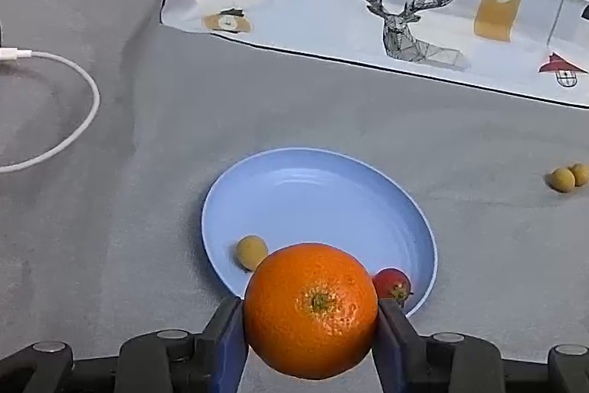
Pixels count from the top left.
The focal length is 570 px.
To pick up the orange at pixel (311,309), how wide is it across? The width across the orange at pixel (311,309) works out to 3.2 cm.
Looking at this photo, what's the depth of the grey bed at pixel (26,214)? The camera sees the grey bed at pixel (26,214) at a depth of 32.2 cm.
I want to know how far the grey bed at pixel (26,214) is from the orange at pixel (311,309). The orange at pixel (311,309) lies at a distance from the grey bed at pixel (26,214) of about 26.5 cm.
